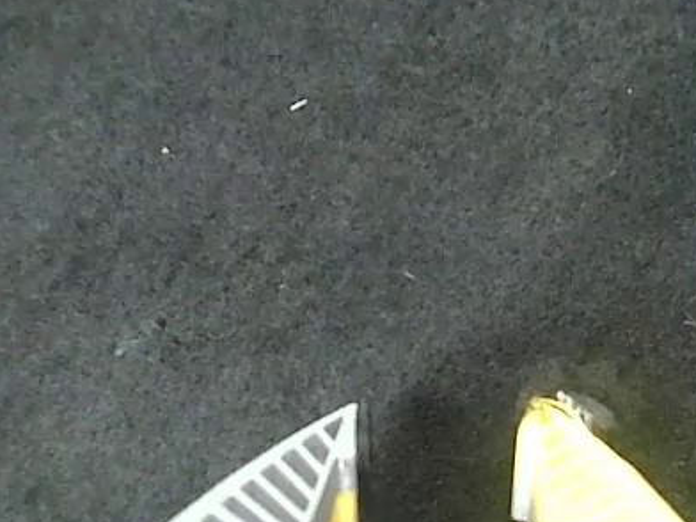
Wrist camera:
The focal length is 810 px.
measured depth of the spot at pixel (471, 371) (cm): 13.3
deeper of the spot at pixel (283, 130) and the spot at pixel (544, 492): spot at pixel (283, 130)
the spot at pixel (224, 345) z-depth (cm): 13.8
the spot at pixel (247, 419) ↔ the spot at pixel (544, 492) distance (cm): 5.4
the spot at pixel (469, 45) range from camera (cm): 13.7
